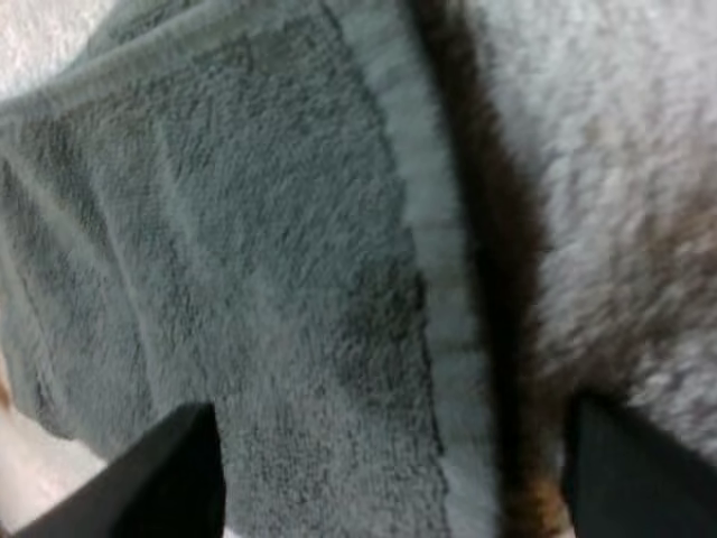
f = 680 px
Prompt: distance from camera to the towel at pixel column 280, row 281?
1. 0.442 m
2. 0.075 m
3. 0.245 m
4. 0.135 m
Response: 4.

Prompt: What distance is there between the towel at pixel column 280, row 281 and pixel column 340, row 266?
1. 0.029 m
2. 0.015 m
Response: 2.

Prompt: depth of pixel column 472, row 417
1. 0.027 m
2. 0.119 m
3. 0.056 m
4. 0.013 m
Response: 2.

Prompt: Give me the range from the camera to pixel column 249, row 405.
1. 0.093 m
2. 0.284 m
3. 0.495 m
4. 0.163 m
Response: 4.

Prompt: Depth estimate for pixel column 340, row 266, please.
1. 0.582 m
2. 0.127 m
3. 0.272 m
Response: 2.

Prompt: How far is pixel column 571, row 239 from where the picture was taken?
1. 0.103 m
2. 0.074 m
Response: 1.

